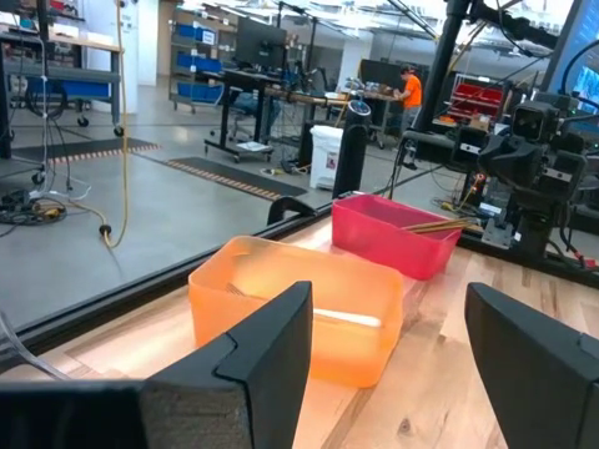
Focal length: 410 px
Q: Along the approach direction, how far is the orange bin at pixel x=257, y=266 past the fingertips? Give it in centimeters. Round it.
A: 31 cm.
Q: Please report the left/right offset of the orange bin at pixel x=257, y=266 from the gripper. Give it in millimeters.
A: 117 mm left.
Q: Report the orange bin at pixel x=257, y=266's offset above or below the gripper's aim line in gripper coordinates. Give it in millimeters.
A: 136 mm down.
